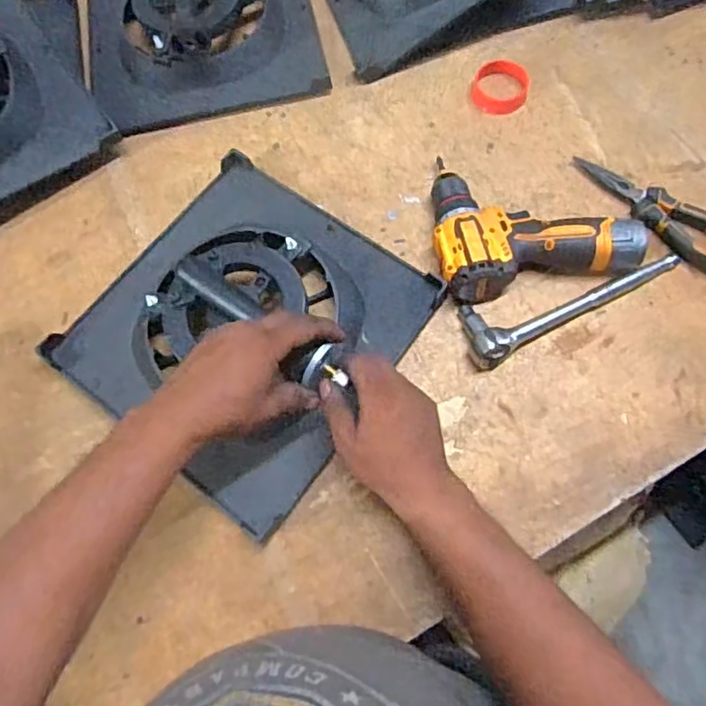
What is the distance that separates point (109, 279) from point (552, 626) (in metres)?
0.54

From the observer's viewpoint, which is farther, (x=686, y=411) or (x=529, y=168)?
(x=529, y=168)

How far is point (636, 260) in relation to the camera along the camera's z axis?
0.57 m

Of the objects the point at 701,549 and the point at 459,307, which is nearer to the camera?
the point at 459,307

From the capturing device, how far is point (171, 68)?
71.0 centimetres

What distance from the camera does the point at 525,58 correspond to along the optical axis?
0.69m

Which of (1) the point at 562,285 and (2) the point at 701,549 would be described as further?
(2) the point at 701,549

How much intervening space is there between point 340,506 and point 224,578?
11.8 centimetres

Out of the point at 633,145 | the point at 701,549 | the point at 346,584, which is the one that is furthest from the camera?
the point at 701,549

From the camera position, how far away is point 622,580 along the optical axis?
1141mm

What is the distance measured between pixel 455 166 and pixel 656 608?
1049mm

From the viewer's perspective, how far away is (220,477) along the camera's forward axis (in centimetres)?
58.9

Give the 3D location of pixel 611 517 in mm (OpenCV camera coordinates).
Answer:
(410, 249, 958)

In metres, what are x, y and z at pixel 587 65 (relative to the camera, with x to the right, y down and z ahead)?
(0.294, -0.359, 0.682)

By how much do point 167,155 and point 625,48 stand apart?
0.58 m

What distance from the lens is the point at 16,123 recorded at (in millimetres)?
658

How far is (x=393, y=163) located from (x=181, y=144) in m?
0.26

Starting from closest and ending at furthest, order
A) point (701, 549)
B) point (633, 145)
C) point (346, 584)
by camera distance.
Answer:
point (346, 584) → point (633, 145) → point (701, 549)

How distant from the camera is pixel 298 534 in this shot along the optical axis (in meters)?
0.58

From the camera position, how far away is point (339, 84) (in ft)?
2.33

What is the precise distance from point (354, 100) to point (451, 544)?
52.2cm

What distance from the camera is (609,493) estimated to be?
553 mm

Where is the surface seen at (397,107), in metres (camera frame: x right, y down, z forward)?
(0.057, -0.306, 0.700)
